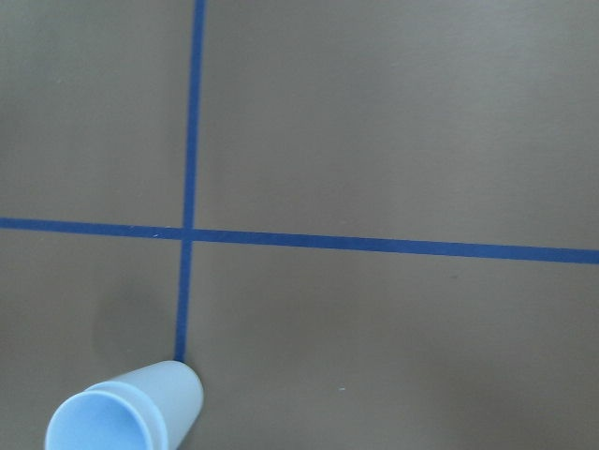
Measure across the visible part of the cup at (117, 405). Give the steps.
True span ≈ 10.7 cm
Edges: (60, 405), (201, 405)
Span in pixels = 201 − 60 = 141 px
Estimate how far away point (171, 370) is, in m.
0.34
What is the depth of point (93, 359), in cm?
38.1
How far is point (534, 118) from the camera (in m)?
0.32
